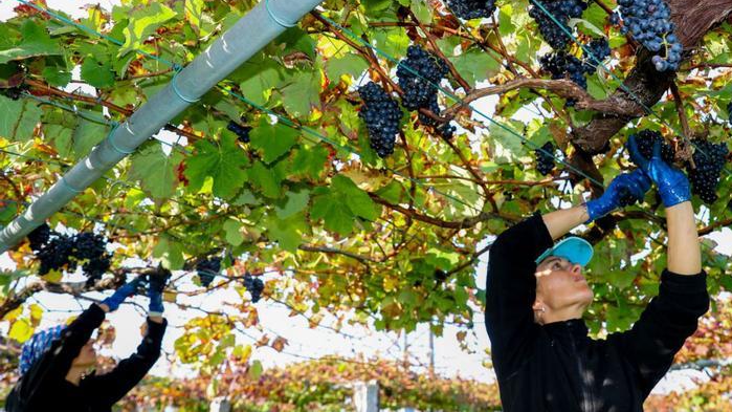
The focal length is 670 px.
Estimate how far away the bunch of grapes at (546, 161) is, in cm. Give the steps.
Edges: (545, 143), (548, 174)
Actual size ≈ 14.7 cm
Size in pixels = √((548 − 545)² + (174 − 143)²) = 31 px
Distance from the camera = focal length × actual size ÷ size in pixels = 670 × 14.7 ÷ 31 = 317.7 cm
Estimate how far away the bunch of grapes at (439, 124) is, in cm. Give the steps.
Edges: (426, 102), (450, 140)
Actual size ≈ 16.6 cm
Size in pixels = √((450 − 426)² + (140 − 102)²) = 45 px
Distance from the camera = focal length × actual size ÷ size in pixels = 670 × 16.6 ÷ 45 = 247.2 cm
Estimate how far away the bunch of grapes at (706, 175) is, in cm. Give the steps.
Edges: (719, 143), (706, 204)
Actual size ≈ 25.6 cm
Size in pixels = √((719 − 706)² + (204 − 143)²) = 62 px
Distance from the camera = focal length × actual size ÷ size in pixels = 670 × 25.6 ÷ 62 = 276.6 cm
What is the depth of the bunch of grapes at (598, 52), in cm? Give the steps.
Edges: (594, 38), (594, 70)
Actual size ≈ 11.0 cm
Size in pixels = 70 − 38 = 32 px
Distance from the camera = focal length × actual size ÷ size in pixels = 670 × 11.0 ÷ 32 = 230.3 cm
